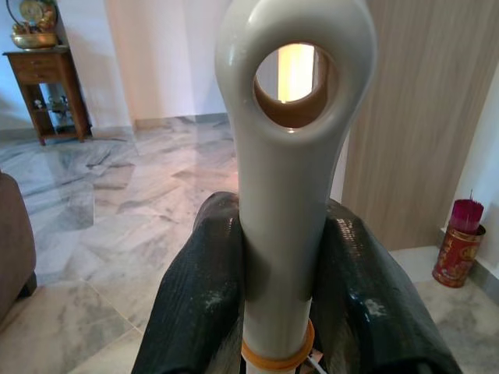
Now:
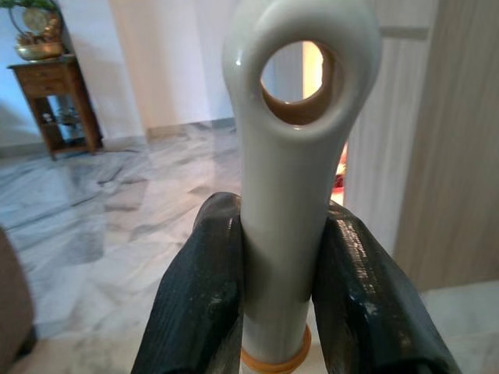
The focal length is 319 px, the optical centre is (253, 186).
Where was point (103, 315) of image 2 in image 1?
[93, 270]
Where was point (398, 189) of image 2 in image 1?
[342, 165]
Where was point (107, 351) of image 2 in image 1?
[97, 294]
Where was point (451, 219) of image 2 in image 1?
[385, 191]
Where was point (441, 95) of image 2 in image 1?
[373, 89]
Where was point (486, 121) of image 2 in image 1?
[408, 112]
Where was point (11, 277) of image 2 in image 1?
[19, 225]
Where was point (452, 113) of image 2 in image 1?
[382, 104]
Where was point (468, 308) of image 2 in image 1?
hidden
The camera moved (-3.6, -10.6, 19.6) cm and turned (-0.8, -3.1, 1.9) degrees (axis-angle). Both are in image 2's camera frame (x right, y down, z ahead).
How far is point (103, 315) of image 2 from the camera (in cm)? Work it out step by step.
Same point in image 1: (93, 270)
Lens distortion: small
Corrected for the turn = (93, 270) rotated by (0.8, 3.1, -1.9) degrees = (117, 268)
Disparity in y = 268 - 315 = -47 px
Pixels from centre = 268 - 186 = 82 px
Depth = (focal length * move down - pixels from centre * move ahead) / disparity = (319 * (-10.6) - 82 * 19.6) / (-47) = (-3381.4 - 1607.2) / (-47) = -4988.6 / (-47) = 106.1 cm
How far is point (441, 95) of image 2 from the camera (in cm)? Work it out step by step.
Same point in image 1: (373, 89)
Lens distortion: small
Corrected for the turn = (373, 89) rotated by (0.8, 3.1, -1.9) degrees = (390, 78)
Disparity in x = 390 - 441 = -51 px
Pixels from centre = 390 - 253 = 137 px
Depth = (focal length * move right - pixels from centre * move ahead) / disparity = (319 * (-3.6) - 137 * 19.6) / (-51) = (-1148.4 - 2685.2) / (-51) = -3833.6 / (-51) = 75.2 cm
